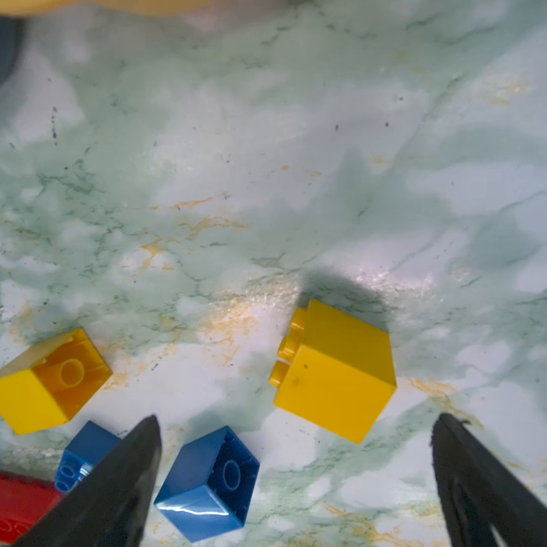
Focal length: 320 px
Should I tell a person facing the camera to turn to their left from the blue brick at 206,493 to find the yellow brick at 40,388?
No.
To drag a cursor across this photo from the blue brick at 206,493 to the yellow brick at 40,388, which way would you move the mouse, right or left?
Left.
